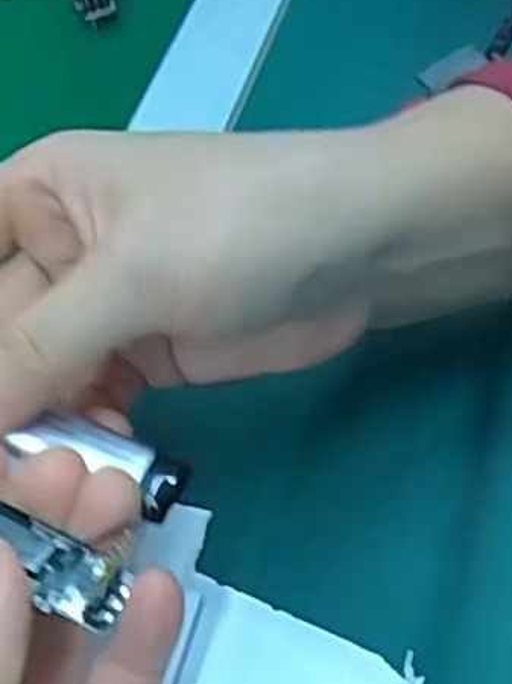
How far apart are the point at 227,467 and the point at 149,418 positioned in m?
0.03

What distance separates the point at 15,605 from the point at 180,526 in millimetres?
89

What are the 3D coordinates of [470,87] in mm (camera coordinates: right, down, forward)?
(52, -62, 222)

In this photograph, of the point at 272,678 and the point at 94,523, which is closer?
the point at 94,523

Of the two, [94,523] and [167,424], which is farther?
[167,424]

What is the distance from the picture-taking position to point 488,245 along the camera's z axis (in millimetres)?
215

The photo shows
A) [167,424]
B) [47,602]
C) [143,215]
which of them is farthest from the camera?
[167,424]

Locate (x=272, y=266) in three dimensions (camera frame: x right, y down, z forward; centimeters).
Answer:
(0.3, -1.6, 18.8)

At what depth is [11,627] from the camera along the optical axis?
0.496 ft

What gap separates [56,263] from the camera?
215mm

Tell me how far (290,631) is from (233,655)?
0.052ft

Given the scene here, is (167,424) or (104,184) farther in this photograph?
(167,424)

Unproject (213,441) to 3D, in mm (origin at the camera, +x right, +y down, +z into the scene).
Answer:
(-12, 29, 256)

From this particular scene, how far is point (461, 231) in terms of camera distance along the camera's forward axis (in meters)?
0.21

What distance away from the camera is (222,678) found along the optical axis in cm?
21.7

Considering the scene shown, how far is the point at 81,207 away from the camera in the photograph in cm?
20.2

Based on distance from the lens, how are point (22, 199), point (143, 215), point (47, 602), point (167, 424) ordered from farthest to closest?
point (167, 424) → point (22, 199) → point (143, 215) → point (47, 602)

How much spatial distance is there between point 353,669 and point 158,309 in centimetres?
10.1

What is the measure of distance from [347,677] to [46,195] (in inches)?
5.33

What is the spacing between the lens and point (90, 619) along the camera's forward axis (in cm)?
15.9

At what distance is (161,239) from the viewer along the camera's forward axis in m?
0.18

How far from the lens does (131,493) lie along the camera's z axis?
6.92 inches
